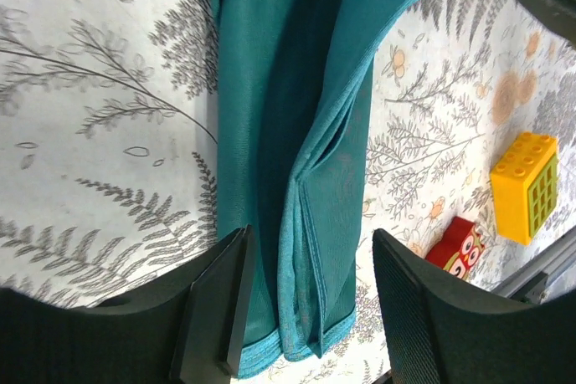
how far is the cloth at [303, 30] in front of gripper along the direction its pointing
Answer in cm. 8.0
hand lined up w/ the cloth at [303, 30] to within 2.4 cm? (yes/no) no
